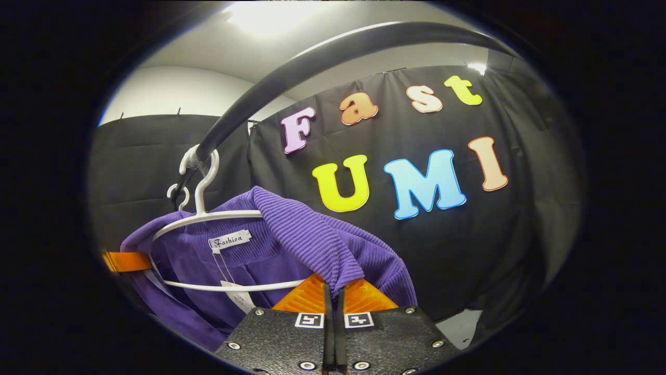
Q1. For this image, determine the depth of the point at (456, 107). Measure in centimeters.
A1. Measured from the camera, the point at (456, 107) is 58.4 cm away.

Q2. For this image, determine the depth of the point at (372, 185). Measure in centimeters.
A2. Measured from the camera, the point at (372, 185) is 78.0 cm away.

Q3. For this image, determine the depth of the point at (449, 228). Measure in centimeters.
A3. Measured from the camera, the point at (449, 228) is 62.4 cm away.

